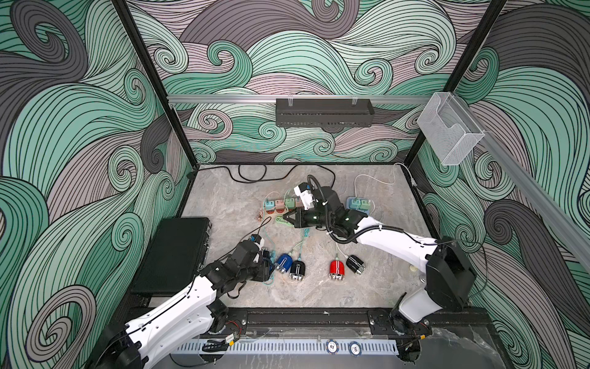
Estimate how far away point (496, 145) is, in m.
0.716
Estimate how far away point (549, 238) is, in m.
0.592
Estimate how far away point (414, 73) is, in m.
0.903
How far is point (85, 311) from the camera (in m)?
0.616
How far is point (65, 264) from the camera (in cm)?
56.2
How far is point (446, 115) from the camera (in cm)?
94.7
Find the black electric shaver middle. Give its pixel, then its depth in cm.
(298, 270), 83.5 cm
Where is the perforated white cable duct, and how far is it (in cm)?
(313, 346), 71.3 cm
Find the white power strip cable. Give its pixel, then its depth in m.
(414, 183), 1.188 m
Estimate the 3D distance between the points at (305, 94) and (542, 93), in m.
0.728
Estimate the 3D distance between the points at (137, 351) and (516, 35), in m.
1.254
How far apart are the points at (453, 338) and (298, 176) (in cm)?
85.6
